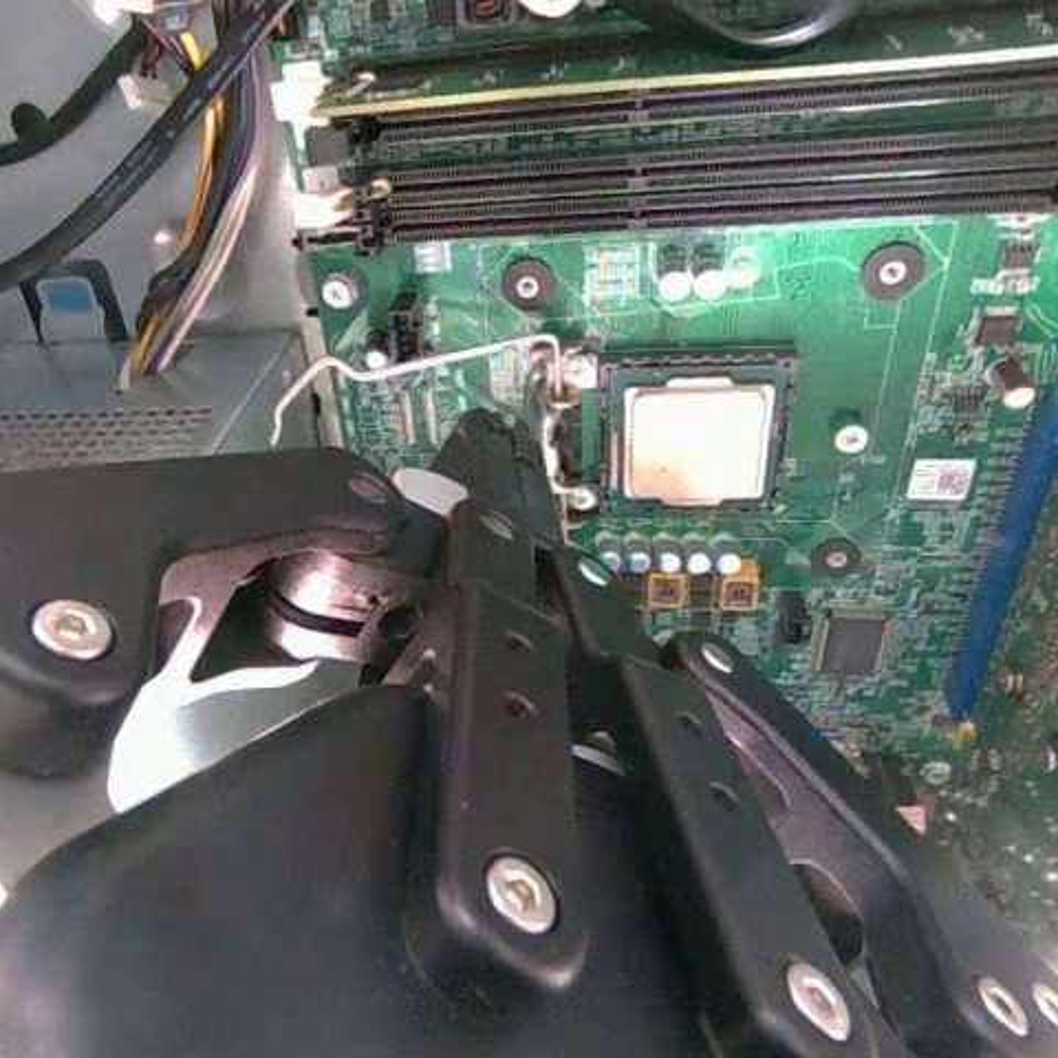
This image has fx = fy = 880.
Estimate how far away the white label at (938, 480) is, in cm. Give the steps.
Physical size ≈ 1.4 cm
Endpoints: (911, 480), (973, 480)
Apparent size = 973 − 911 = 62 px
Depth = focal length × physical size / apparent size = 880 × 1.4 / 62 = 19.9 cm
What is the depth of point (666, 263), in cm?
18.7
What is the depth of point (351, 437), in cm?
22.9
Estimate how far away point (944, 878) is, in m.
0.093
